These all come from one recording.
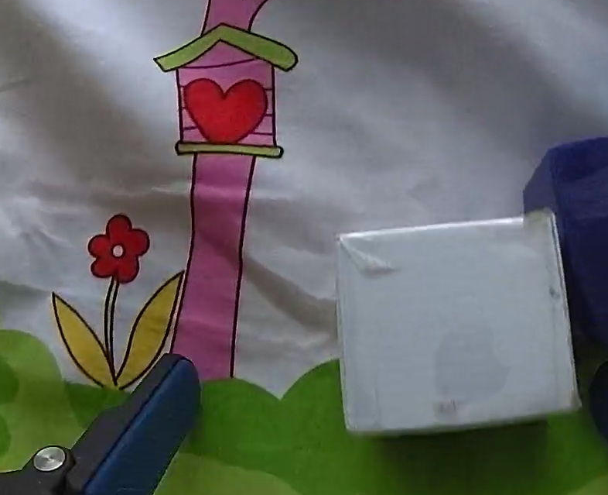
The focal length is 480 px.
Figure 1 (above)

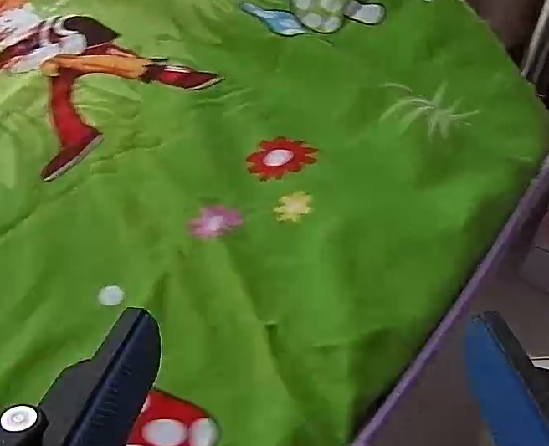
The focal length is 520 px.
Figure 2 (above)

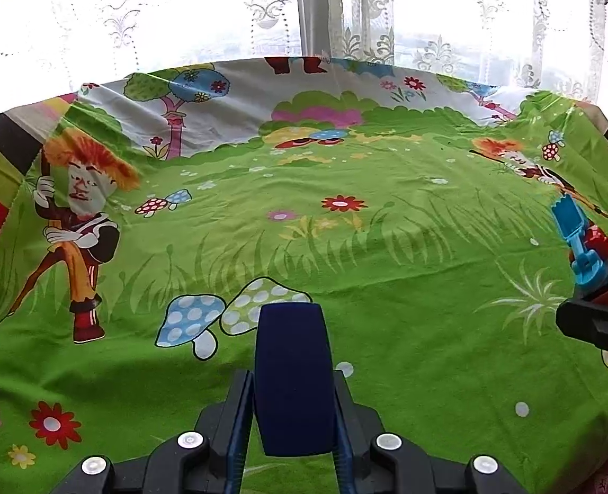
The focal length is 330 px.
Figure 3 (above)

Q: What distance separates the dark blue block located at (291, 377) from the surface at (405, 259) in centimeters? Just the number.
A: 17.4
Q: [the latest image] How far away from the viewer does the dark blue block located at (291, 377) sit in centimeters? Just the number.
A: 8.9
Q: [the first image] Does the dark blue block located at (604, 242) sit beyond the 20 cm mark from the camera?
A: No.
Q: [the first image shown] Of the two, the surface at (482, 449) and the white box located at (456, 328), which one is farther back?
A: surface at (482, 449)
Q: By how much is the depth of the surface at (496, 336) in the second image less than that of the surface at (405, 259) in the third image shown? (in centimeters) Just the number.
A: 14.4
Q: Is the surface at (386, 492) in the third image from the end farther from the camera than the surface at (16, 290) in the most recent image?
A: No.
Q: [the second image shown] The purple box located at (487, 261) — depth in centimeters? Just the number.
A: 20.6
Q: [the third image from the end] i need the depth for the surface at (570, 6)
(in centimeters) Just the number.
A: 11.3
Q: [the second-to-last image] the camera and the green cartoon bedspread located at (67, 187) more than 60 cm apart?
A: No.
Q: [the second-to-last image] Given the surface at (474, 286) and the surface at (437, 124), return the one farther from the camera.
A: surface at (437, 124)
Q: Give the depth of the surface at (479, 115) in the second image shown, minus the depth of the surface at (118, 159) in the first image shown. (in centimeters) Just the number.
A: 16.3
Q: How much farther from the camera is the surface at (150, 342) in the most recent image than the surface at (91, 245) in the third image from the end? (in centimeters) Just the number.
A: 6.2
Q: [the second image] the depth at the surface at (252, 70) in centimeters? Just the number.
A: 29.6
